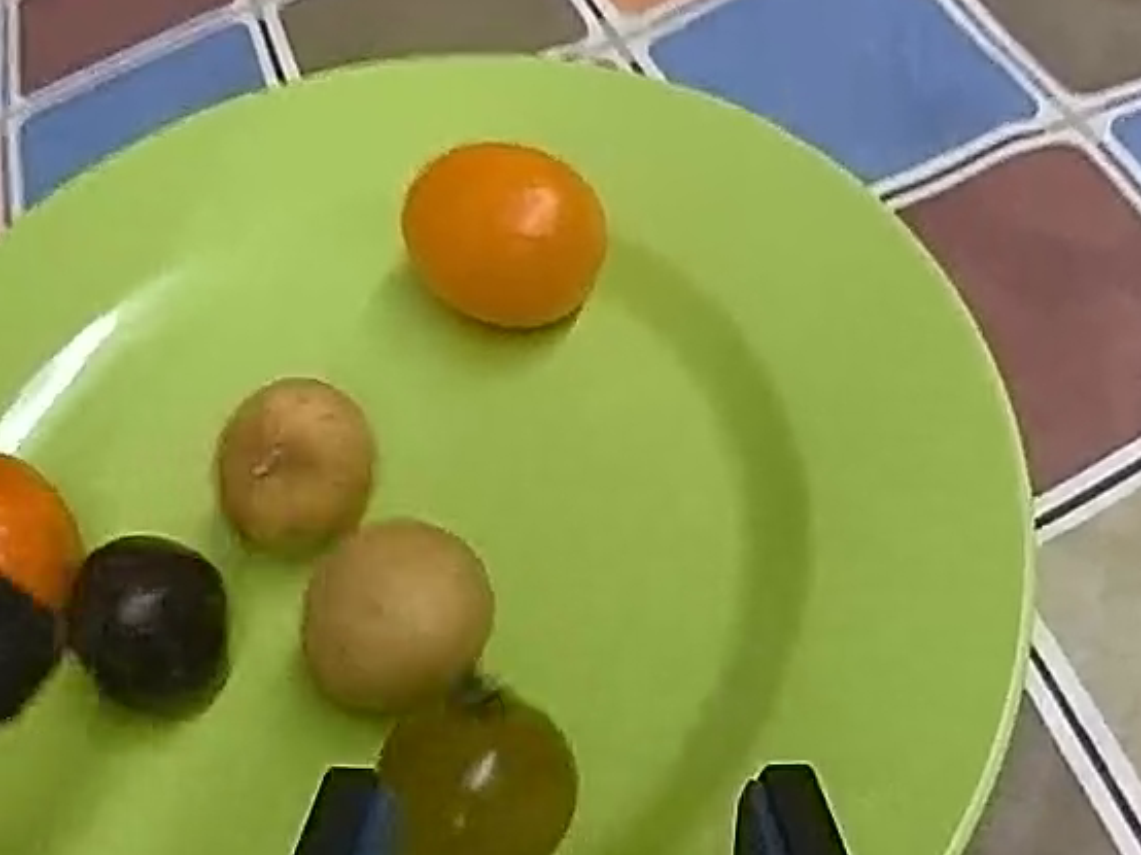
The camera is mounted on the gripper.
Looking at this image, is the small orange @ (505, 231) narrow enough for a gripper whose fingers open to 2 cm?
no
With respect to the olive-green tomato @ (480, 792), what is the relative position of the small orange @ (505, 231) along the camera's left/right, up/down and forward/back axes?
right 0.0 cm; up 8.0 cm; forward 5.8 cm
